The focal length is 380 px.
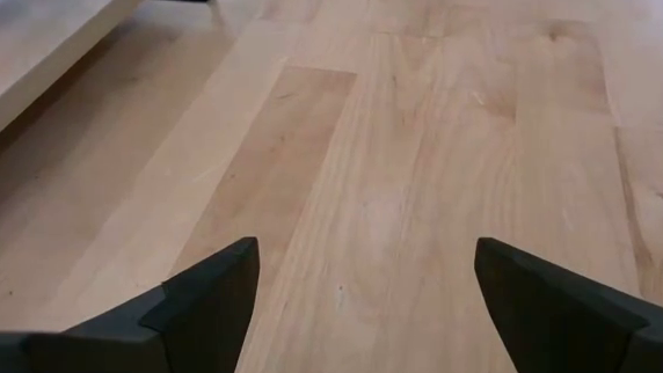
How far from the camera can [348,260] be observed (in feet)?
0.517

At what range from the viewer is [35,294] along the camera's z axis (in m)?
0.159

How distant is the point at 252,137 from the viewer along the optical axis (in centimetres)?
20.7

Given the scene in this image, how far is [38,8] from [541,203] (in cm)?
29.9

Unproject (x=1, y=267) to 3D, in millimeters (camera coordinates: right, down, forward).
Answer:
(-152, 37, 169)

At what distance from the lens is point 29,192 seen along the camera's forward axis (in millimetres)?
196

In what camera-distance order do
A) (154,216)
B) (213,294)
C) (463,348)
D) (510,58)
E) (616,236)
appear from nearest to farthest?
(213,294) → (463,348) → (616,236) → (154,216) → (510,58)

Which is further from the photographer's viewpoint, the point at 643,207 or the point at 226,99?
the point at 226,99

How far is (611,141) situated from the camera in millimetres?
185

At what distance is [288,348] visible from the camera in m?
0.138

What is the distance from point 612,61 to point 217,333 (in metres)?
0.259

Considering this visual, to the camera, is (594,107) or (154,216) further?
(594,107)

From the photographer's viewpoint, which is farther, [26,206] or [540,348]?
[26,206]

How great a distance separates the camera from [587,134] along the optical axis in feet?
0.620

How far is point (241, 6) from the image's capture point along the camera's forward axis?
296 millimetres

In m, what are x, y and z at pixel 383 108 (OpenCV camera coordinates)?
(0.029, -0.044, 0.213)

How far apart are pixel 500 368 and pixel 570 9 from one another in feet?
0.812

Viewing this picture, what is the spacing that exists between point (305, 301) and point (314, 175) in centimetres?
6.4

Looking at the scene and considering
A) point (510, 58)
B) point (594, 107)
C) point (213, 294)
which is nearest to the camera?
point (213, 294)

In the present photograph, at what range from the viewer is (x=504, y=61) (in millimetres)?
229

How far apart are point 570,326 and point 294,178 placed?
0.447ft

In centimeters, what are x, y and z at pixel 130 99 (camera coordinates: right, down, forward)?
(-12.8, -5.5, 23.7)

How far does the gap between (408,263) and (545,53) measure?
6.61 inches
